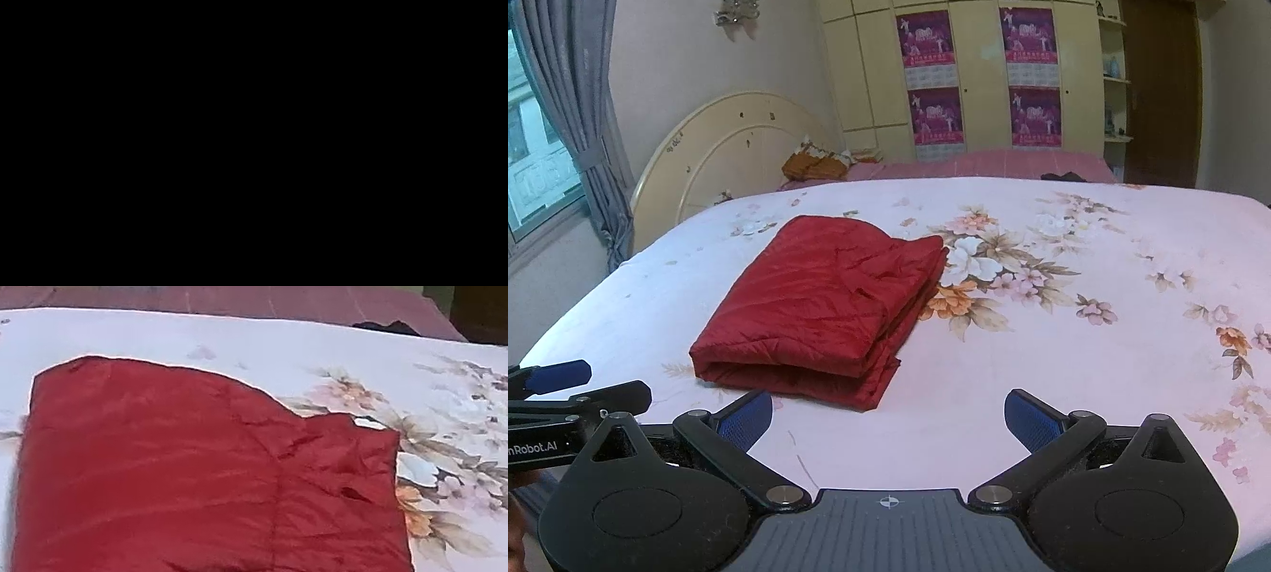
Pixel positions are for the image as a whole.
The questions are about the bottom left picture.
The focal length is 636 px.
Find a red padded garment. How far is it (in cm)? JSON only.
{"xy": [205, 519], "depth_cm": 33.4}
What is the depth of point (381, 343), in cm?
89.0
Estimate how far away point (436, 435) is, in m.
0.64
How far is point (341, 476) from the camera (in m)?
0.40
